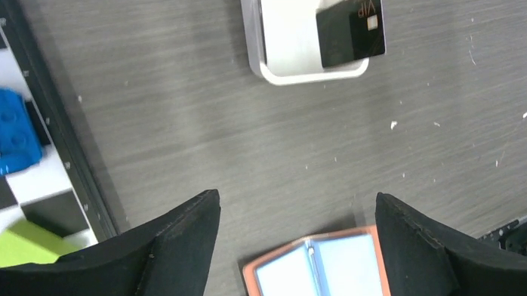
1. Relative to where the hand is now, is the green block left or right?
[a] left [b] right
[a]
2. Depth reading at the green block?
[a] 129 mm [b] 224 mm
[b]
